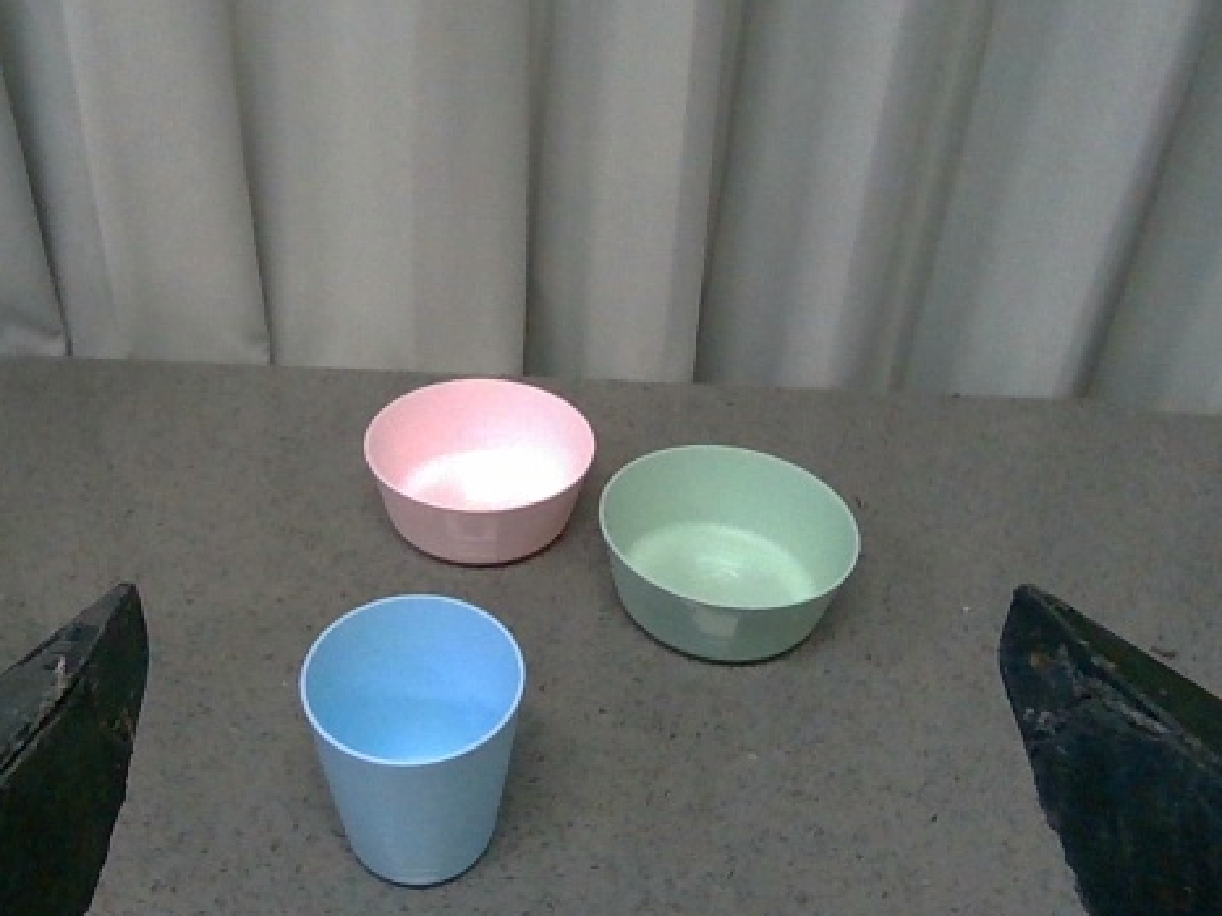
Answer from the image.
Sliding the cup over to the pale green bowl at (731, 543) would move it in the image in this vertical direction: up.
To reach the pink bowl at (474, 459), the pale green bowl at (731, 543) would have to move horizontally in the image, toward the left.
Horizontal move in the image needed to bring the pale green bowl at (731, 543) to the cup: left.
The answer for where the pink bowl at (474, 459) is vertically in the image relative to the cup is up.
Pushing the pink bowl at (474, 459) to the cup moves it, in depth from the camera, closer
